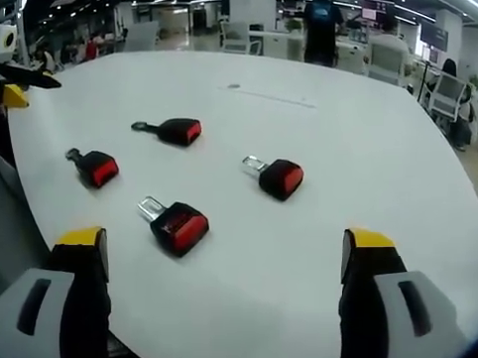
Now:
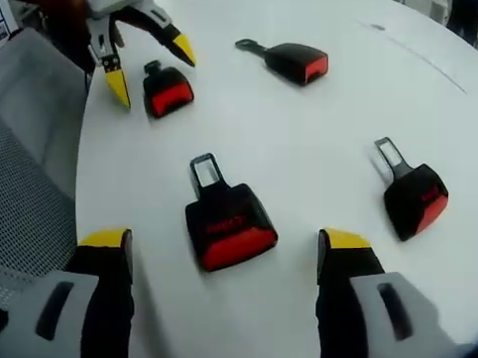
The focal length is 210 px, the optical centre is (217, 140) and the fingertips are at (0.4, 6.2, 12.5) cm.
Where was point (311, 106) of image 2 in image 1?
[196, 157]
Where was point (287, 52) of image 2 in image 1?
[171, 125]
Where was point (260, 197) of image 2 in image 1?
[188, 204]
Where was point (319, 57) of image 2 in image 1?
[194, 123]
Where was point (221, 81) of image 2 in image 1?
[131, 157]
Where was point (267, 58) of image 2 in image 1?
[158, 133]
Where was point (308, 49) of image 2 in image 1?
[186, 120]
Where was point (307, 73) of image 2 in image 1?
[189, 136]
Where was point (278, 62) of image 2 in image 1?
[167, 135]
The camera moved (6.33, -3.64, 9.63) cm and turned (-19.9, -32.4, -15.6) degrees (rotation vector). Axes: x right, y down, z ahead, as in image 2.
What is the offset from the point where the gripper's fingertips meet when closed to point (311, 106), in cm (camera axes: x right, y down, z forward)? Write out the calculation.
Same point in image 1: (196, 157)
Lens distortion: too large to triangulate
Depth by eye ≈ 19.5 cm
Right of the camera ≈ 9.5 cm
Down from the camera ≈ -3.4 cm
Offset = (right, down, depth) - fingertips = (9.5, -3.4, 19.5) - (0.4, 6.2, 12.5) = (9.1, -9.6, 7.0) cm
Is that point where the fingertips would close? no
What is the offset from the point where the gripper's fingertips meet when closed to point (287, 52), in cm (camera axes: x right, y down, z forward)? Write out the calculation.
Same point in image 1: (171, 125)
Lens distortion: too large to triangulate
Depth by eye ≈ 22.7 cm
Right of the camera ≈ 8.4 cm
Down from the camera ≈ -10.7 cm
Offset = (right, down, depth) - fingertips = (8.4, -10.7, 22.7) - (0.4, 6.2, 12.5) = (8.0, -16.9, 10.2) cm
Is that point where the fingertips would close? no
